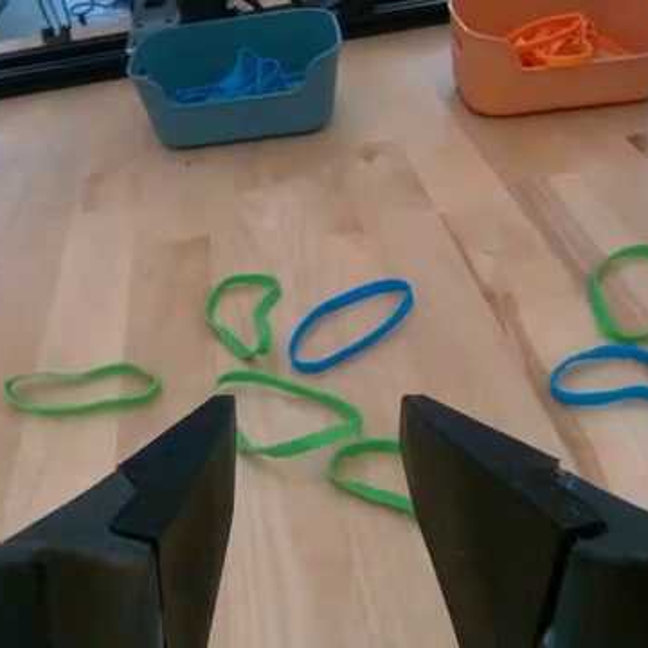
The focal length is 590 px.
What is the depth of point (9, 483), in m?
0.255
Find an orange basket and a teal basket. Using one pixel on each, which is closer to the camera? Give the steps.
Orange basket: pixel (548, 54), depth: about 40.0 cm
Teal basket: pixel (184, 56), depth: about 48.1 cm
Comparison: 40.0 < 48.1
Closer to the camera: orange basket
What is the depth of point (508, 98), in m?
0.405
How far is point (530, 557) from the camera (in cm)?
6.5
